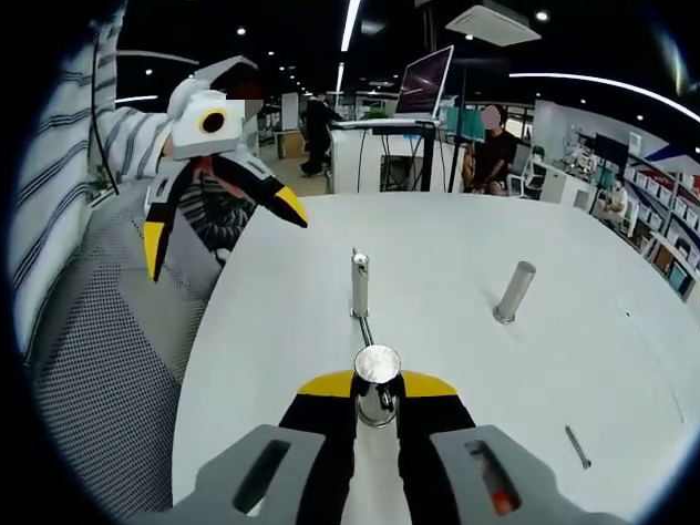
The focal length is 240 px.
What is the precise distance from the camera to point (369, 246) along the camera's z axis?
32.1 cm

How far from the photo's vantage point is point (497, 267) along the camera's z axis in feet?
0.902

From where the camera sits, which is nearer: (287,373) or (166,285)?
(287,373)

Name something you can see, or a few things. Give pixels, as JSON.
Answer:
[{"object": "loose cotter pin", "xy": [576, 445]}]

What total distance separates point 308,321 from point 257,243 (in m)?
0.183

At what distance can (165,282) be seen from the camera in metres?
0.204

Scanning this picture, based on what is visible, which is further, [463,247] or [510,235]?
[510,235]

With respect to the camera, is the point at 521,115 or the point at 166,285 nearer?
the point at 166,285

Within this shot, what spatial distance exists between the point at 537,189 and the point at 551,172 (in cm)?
36.2

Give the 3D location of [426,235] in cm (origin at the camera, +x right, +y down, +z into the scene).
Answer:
(11.8, -4.2, 34.8)

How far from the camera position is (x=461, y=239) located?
33.9 centimetres

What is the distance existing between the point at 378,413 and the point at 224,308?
192 mm

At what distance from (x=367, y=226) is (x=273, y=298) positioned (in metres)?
0.198

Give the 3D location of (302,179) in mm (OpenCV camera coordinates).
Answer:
(-736, -1273, 3436)

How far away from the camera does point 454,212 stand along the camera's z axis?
0.435 meters

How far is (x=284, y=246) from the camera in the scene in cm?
32.8

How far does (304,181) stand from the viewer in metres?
3.394

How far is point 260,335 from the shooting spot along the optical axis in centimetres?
19.7
